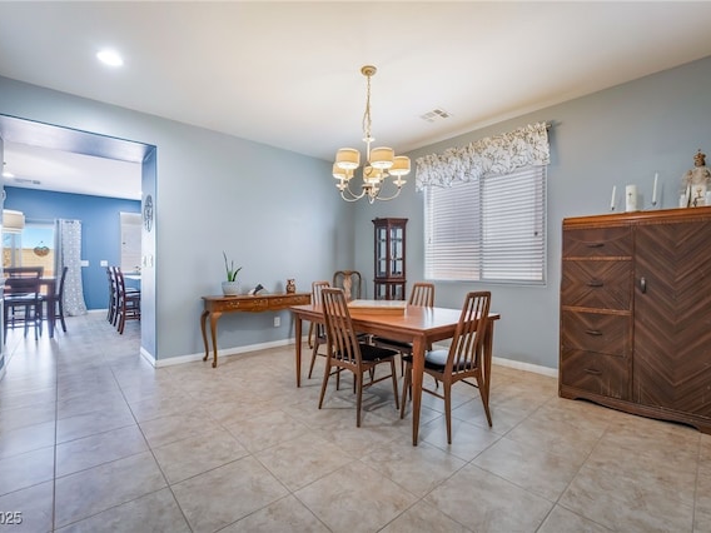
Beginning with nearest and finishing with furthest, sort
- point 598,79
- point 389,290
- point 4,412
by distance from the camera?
point 4,412 → point 598,79 → point 389,290

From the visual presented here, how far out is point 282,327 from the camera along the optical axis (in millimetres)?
4824

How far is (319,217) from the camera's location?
206 inches

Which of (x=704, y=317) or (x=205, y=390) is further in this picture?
(x=205, y=390)

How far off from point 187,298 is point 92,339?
7.27 ft

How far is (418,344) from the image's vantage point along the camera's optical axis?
7.03 ft

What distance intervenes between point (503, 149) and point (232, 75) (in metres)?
2.74

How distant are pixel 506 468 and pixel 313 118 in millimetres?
3519

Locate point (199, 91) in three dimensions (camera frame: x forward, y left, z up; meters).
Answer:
(3.20, 1.43, 1.60)

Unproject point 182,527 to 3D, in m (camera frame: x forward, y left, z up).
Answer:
(1.46, 0.72, -1.09)

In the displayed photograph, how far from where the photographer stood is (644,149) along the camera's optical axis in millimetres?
2958

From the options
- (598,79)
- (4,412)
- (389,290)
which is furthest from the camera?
(389,290)

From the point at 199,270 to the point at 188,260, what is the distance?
0.17m

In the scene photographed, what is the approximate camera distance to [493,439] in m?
2.23

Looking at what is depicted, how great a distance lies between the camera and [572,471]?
1.89 m

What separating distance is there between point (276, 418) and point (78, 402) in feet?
5.42

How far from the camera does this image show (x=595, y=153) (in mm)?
3219

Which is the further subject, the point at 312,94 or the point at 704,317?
the point at 312,94

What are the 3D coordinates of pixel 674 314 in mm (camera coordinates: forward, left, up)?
(2422, -2169, -329)

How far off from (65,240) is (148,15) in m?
6.81

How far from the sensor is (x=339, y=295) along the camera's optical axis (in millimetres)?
2450

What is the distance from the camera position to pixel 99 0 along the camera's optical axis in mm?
2084

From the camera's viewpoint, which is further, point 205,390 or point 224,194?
point 224,194
